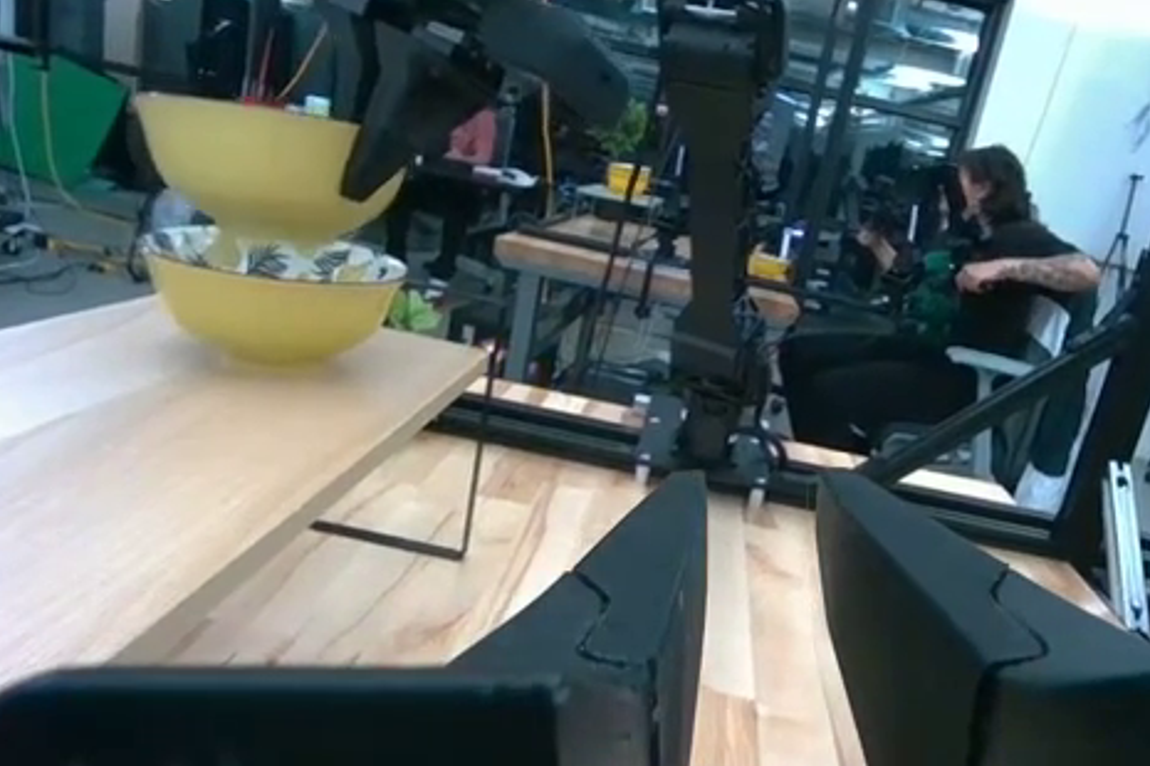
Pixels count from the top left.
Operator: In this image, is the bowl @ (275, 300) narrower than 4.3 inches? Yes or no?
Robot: Yes.
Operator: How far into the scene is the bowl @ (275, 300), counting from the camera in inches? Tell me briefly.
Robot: Relative to the camera, the bowl @ (275, 300) sits at a depth of 14.1 inches.
